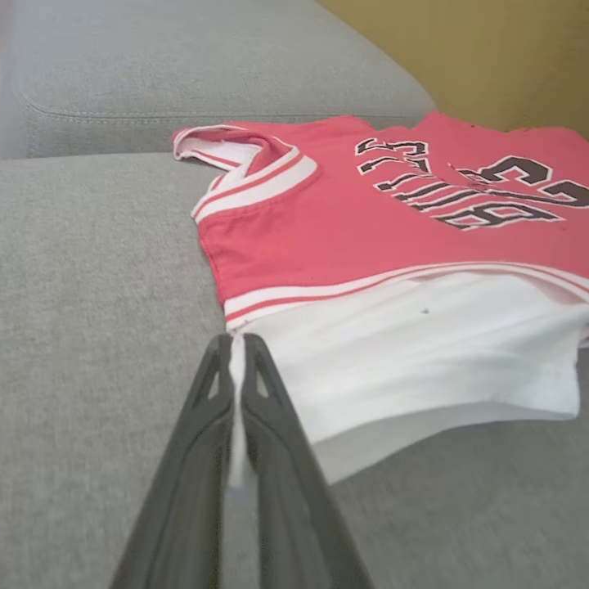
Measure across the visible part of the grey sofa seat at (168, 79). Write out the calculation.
True size ≈ 51.5 cm
Edge pixels: (5, 79), (413, 79)
Apparent size = 413 − 5 = 408 px
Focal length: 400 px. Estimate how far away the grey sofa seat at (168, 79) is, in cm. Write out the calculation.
Distance = focal length × true size / apparent size = 400 × 51.5 / 408 = 50.5 cm
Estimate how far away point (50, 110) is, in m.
0.385
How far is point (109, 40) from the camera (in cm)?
44.2
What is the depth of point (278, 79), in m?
0.454
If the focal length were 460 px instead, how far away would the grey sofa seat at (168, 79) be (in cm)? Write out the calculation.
Distance = focal length × true size / apparent size = 460 × 51.5 / 408 = 58.1 cm
